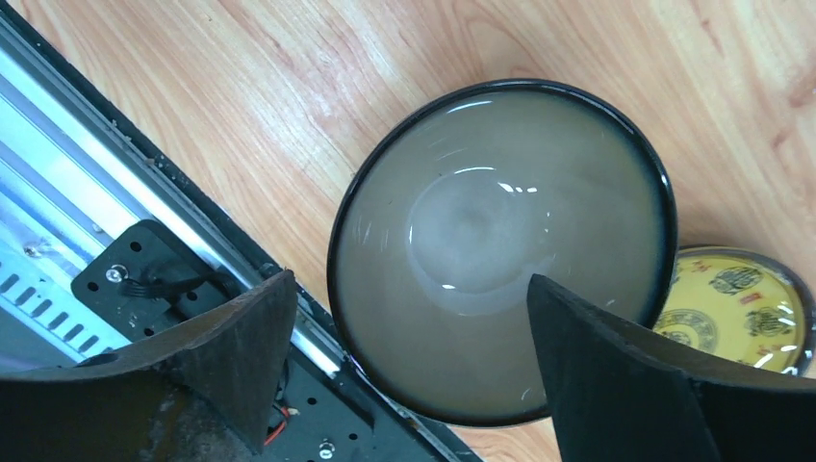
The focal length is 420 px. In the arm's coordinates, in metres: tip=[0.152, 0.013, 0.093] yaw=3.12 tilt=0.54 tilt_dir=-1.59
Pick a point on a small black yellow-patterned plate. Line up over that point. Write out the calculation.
Small black yellow-patterned plate: at (738, 310)
Spot straight below the gripper: (411, 213)
Error right in the image ≈ 0.192 m
Error up in the image ≈ -0.052 m
Image right, in the arm's axes = (cos(yaw), sin(yaw)) = (cos(3.12), sin(3.12)) = (-1.000, 0.022)
Image up, in the arm's axes = (-sin(yaw), cos(yaw)) = (-0.022, -1.000)
Move = error right × image right + error up × image up = 0.192 × (-1.000, 0.022) + (-0.052) × (-0.022, -1.000) = (-0.191, 0.056) m
New position = tip + move = (0.152, 0.013) + (-0.191, 0.056) = (-0.039, 0.069) m
Distance to move = √((-0.191)² + 0.056²) = 0.199 m
Lined up before the move (within 0.02 m)? 0.199 ≥ 0.02, so no
